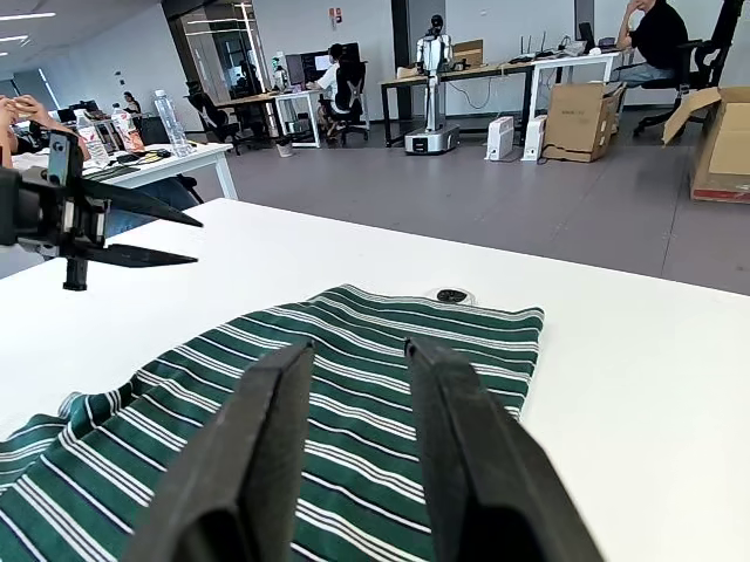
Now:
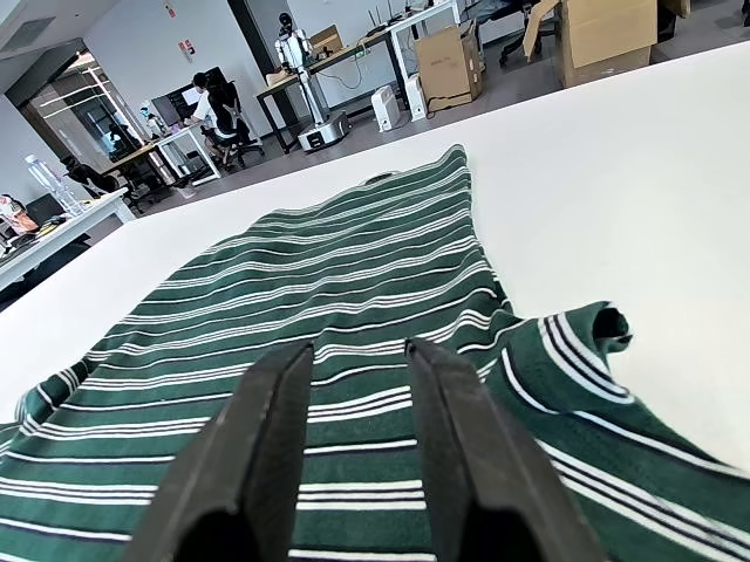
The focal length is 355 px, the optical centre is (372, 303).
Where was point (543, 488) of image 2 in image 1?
on the gripper
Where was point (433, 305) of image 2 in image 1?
hidden
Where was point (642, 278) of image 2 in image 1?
out of view
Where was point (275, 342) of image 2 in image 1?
hidden
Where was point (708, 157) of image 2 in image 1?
out of view
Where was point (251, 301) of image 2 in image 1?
hidden
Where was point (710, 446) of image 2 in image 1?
out of view
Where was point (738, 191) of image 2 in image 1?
out of view
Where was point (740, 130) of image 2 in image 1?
out of view
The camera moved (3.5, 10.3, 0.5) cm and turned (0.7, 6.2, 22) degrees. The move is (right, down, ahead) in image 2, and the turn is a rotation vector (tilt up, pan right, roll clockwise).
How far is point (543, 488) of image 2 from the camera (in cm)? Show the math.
Match in image 1: it moves with the camera, so can't triangulate
Depth ≈ 5.5 cm
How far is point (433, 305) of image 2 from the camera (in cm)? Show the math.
Match in image 1: hidden, so can't triangulate
Depth ≈ 21.7 cm
